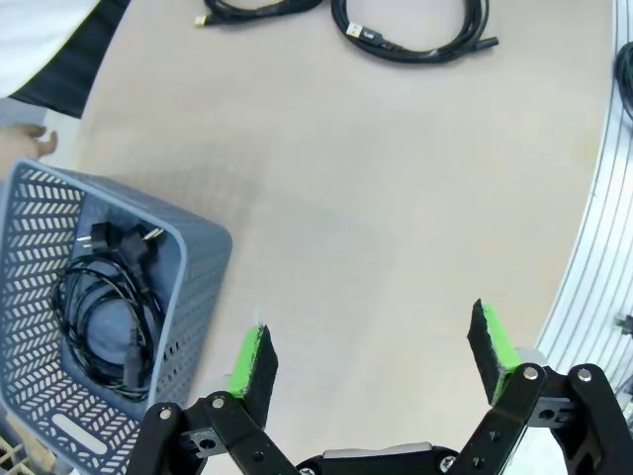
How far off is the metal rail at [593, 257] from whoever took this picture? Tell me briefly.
About 47.2 cm.

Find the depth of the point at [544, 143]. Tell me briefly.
Estimated at 31.5 cm.

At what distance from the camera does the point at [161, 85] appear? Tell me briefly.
About 35.0 cm.

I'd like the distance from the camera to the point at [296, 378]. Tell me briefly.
Roughly 36.4 cm.

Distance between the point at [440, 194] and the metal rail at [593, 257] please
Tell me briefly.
That's roughly 37.5 cm.

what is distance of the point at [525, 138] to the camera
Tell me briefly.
Approximately 31.7 cm.

